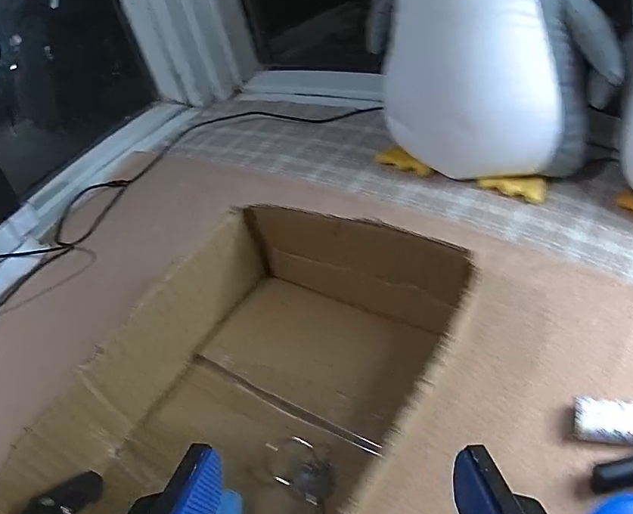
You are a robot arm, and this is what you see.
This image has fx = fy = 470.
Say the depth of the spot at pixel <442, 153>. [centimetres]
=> Around 36.4 cm.
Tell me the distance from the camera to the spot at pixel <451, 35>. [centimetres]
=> The depth is 30.5 cm.
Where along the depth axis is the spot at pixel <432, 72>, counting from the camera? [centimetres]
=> Close to 33.0 cm.
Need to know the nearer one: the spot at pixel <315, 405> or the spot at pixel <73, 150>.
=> It's the spot at pixel <315, 405>.
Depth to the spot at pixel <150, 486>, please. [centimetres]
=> Its depth is about 23.0 cm.
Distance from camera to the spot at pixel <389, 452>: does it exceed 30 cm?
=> Nope
